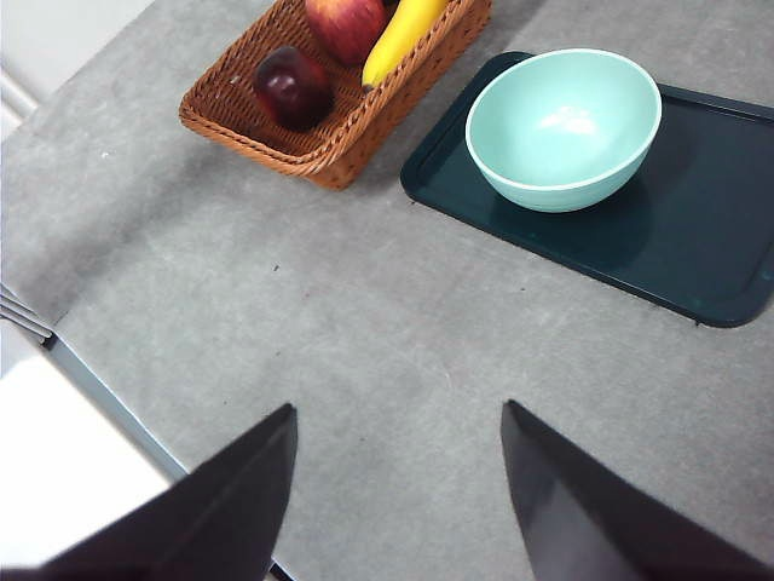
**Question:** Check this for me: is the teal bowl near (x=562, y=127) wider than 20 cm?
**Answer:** no

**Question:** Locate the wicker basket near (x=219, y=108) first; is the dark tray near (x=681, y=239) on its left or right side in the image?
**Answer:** right

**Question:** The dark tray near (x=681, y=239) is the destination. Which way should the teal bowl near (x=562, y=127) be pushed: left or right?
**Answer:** right

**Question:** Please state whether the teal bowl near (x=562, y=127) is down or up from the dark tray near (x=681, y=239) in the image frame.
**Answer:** up

